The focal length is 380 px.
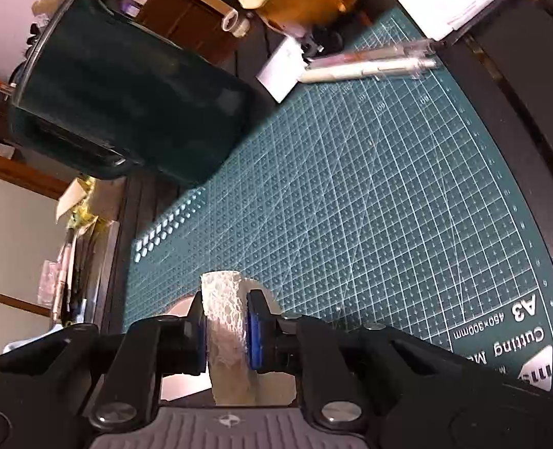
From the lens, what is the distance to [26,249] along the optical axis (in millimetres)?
1691

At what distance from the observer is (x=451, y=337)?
17.2 centimetres

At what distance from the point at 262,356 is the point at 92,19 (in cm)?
35.6

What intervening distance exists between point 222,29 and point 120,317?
1.832 m

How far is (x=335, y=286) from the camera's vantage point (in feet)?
0.791

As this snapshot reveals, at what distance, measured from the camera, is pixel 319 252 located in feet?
0.862

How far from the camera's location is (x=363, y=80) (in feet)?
0.931

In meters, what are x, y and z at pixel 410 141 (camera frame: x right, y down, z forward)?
(0.087, -0.052, 0.232)

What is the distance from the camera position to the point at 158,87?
1.164ft

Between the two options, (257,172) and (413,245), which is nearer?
(413,245)

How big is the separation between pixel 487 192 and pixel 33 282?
79.31 inches

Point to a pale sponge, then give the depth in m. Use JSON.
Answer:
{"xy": [227, 336], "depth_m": 0.108}

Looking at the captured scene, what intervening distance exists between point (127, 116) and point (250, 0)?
0.554ft

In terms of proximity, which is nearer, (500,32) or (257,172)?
(500,32)

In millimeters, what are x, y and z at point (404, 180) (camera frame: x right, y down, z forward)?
(80, -27, 227)

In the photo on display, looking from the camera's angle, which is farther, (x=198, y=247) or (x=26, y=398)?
(x=198, y=247)

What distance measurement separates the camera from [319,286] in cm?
25.2

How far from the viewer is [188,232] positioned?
419mm
